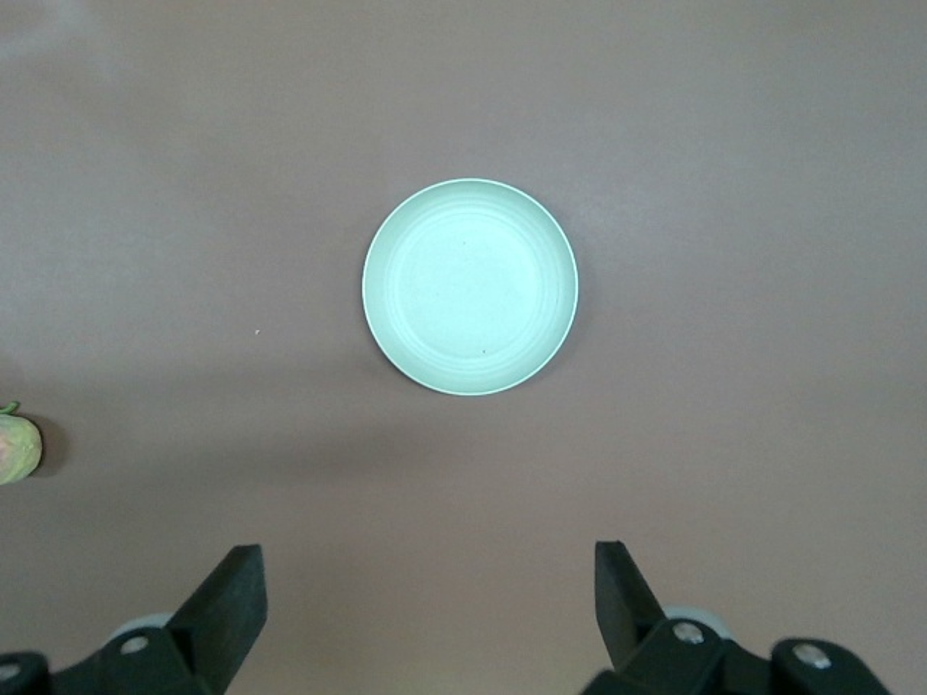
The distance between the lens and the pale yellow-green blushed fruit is 58.6 centimetres.
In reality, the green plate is 22.7 centimetres wide.
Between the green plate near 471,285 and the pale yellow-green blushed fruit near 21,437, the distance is 50.3 centimetres.
